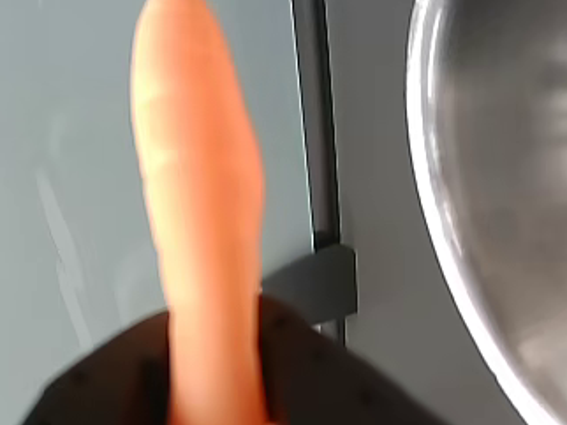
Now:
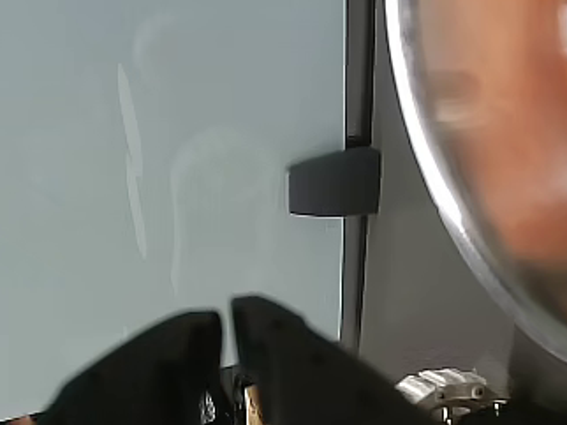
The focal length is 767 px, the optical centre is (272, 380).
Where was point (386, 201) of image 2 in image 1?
[363, 301]
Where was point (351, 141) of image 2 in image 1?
[320, 240]
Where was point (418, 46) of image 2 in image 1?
[452, 190]
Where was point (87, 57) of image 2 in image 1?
[24, 200]
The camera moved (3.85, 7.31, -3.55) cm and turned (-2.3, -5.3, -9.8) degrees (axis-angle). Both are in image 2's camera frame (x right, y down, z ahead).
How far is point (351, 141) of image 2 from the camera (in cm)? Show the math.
In image 1: (320, 240)
Lens distortion: too large to triangulate
Depth ≈ 55.5 cm
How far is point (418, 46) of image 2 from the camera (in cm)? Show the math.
In image 1: (452, 190)
Lens distortion: too large to triangulate
Depth ≈ 28.3 cm
